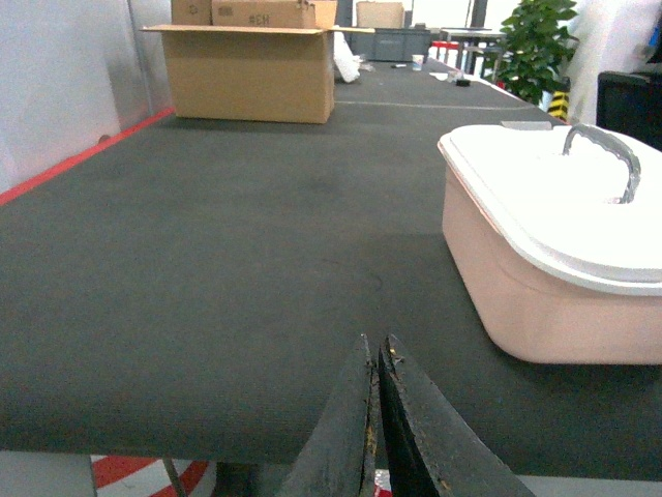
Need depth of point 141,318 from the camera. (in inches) 17.7 inches
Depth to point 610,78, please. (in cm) 114.2 centimetres
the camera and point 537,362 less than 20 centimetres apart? Nope
